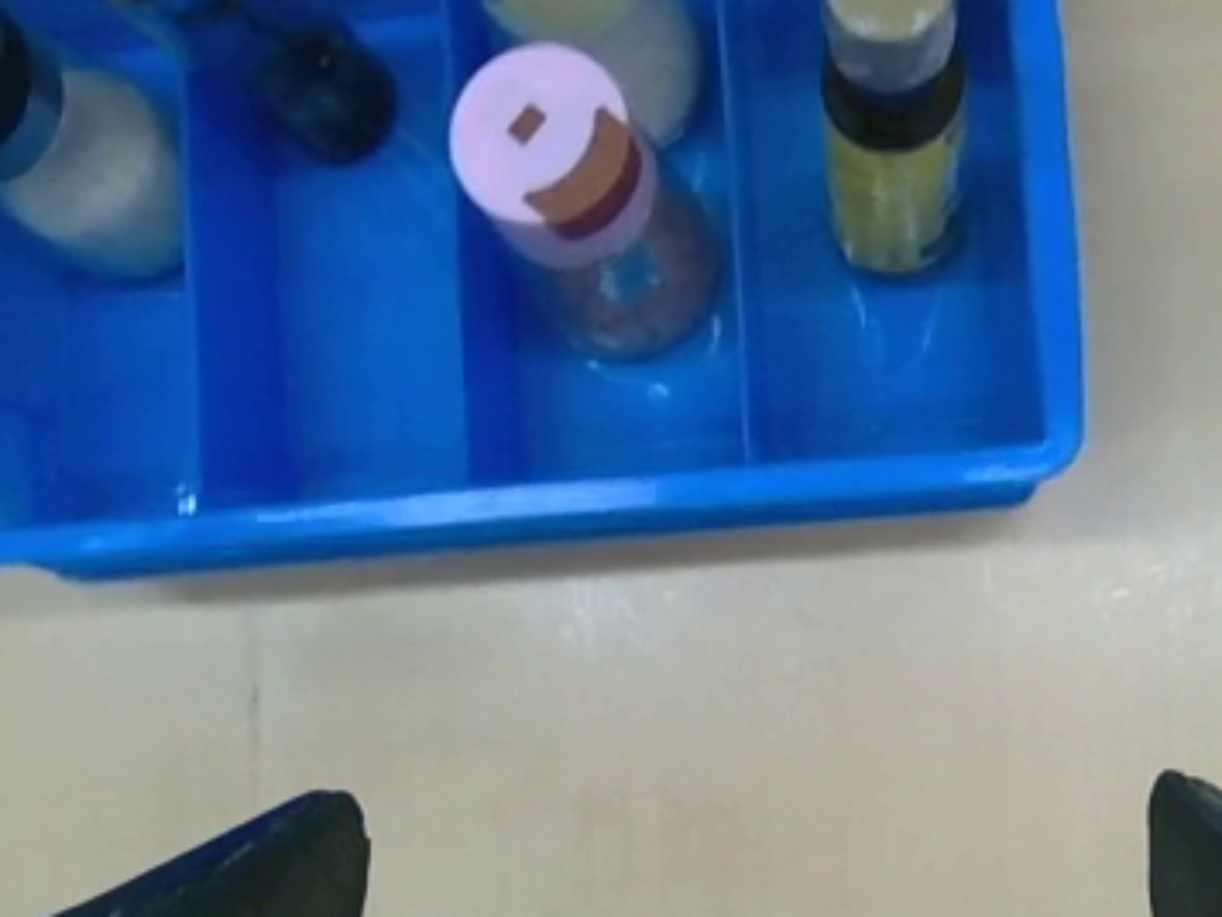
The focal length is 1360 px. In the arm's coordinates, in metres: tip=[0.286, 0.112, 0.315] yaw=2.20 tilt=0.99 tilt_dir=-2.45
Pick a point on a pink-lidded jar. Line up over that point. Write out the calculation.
Pink-lidded jar: at (554, 159)
Going straight down, the gripper lands at: (876, 798)
Offset right in the image ≈ -0.072 m
Offset up in the image ≈ 0.160 m
Image right, in the arm's axes = (cos(yaw), sin(yaw)) = (cos(2.20), sin(2.20)) = (-0.589, 0.808)
Image up, in the arm's axes = (-sin(yaw), cos(yaw)) = (-0.808, -0.589)
Move = offset right × image right + offset up × image up = -0.072 × (-0.589, 0.808) + 0.160 × (-0.808, -0.589) = (-0.087, -0.152) m
New position = tip + move = (0.286, 0.112) + (-0.087, -0.152) = (0.199, -0.040) m
Distance to move = √((-0.087)² + (-0.152)²) = 0.175 m
Already lined up (within 0.02 m)? 0.175 ≥ 0.02, so no
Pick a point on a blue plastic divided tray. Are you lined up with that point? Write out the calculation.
Blue plastic divided tray: at (348, 389)
Going straight down, the gripper lands at: (876, 798)
Offset right in the image ≈ -0.173 m
Offset up in the image ≈ 0.137 m
Image right, in the arm's axes = (cos(yaw), sin(yaw)) = (cos(2.20), sin(2.20)) = (-0.589, 0.808)
Image up, in the arm's axes = (-sin(yaw), cos(yaw)) = (-0.808, -0.589)
Move = offset right × image right + offset up × image up = -0.173 × (-0.589, 0.808) + 0.137 × (-0.808, -0.589) = (-0.009, -0.220) m
New position = tip + move = (0.286, 0.112) + (-0.009, -0.220) = (0.277, -0.108) m
Distance to move = √((-0.009)² + (-0.220)²) = 0.220 m
Lined up (within 0.02 m)? 0.220 ≥ 0.02, so no
